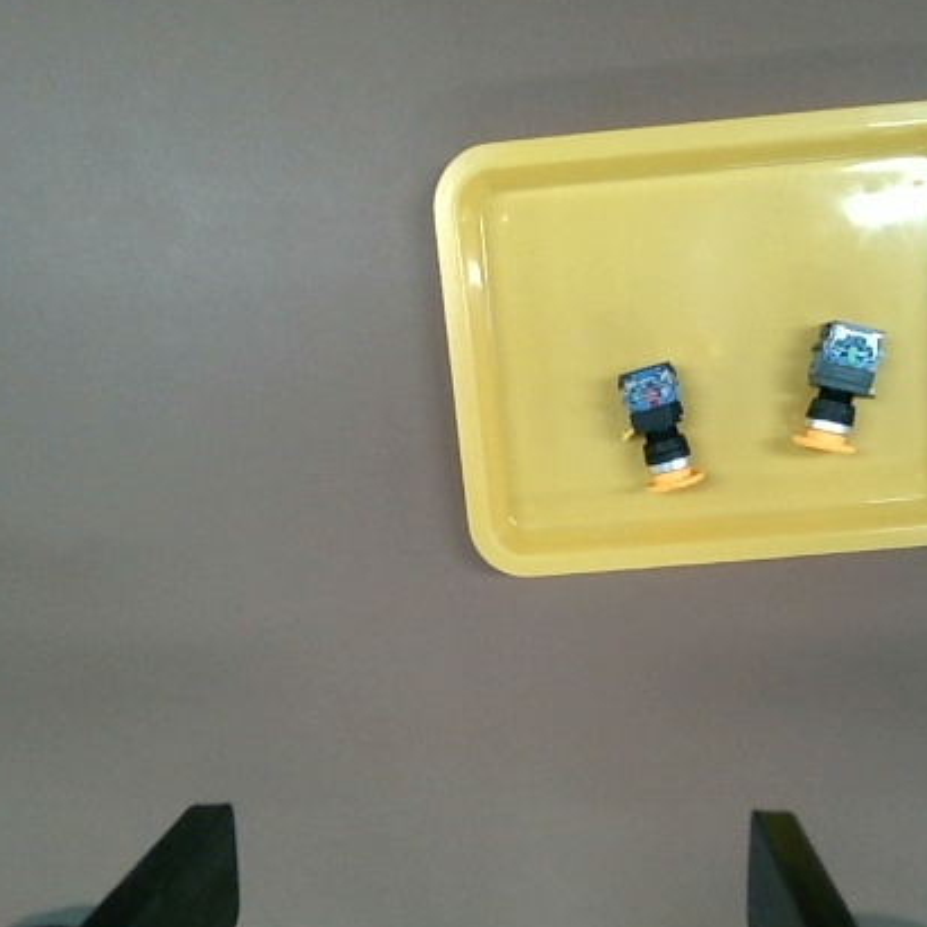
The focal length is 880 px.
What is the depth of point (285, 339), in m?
0.564
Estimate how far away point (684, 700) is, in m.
0.601
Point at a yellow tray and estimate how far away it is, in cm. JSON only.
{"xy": [700, 244], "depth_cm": 54.5}
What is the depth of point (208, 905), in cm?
13.8
